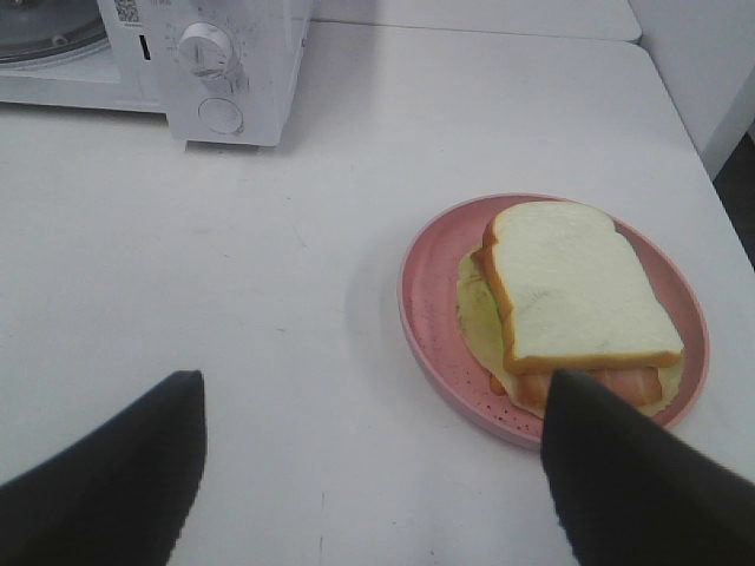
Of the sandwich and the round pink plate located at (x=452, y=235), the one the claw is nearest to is the sandwich.
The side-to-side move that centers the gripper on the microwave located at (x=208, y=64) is 117 mm to the left.
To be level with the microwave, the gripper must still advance 360 mm.
